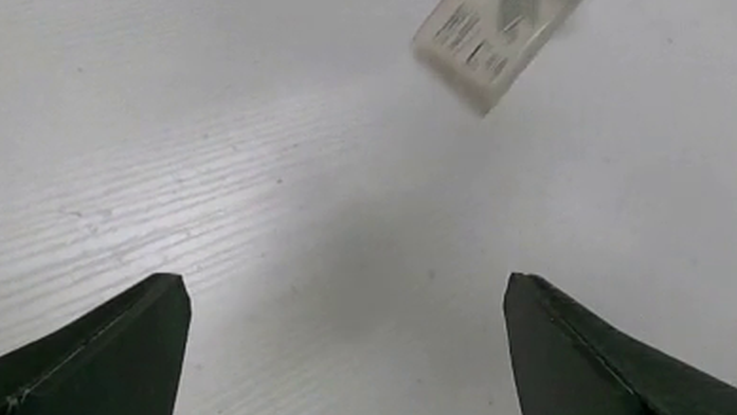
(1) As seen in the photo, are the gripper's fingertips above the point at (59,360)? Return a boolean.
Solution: true
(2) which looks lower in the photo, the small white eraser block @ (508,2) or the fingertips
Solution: the fingertips
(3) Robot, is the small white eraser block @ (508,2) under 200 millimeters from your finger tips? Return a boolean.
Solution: true
